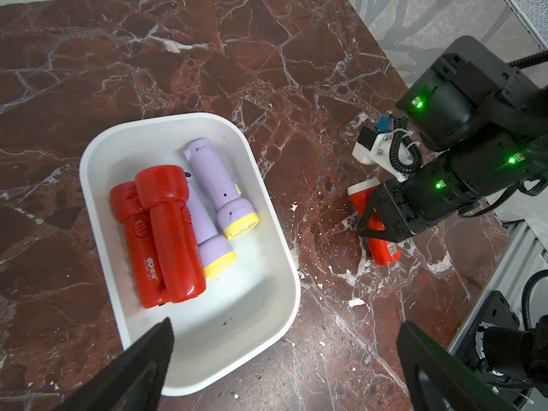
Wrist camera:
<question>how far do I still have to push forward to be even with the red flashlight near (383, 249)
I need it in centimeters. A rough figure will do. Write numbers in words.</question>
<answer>Twenty-one centimetres</answer>
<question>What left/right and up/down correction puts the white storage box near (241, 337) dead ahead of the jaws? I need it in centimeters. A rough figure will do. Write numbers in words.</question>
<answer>Left by five centimetres, down by fifteen centimetres</answer>
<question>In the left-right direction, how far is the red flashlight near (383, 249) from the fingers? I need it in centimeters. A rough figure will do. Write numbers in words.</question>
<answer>Right by fourteen centimetres</answer>
